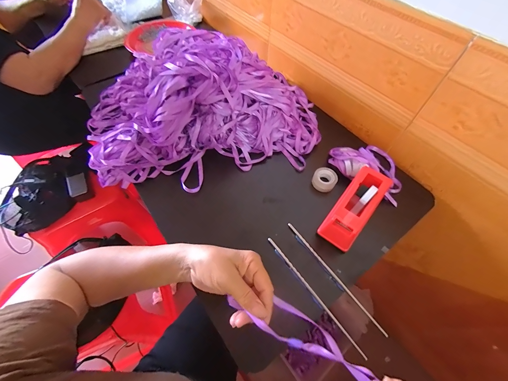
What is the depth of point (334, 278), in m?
0.40
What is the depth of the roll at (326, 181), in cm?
50.1
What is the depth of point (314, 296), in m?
0.38
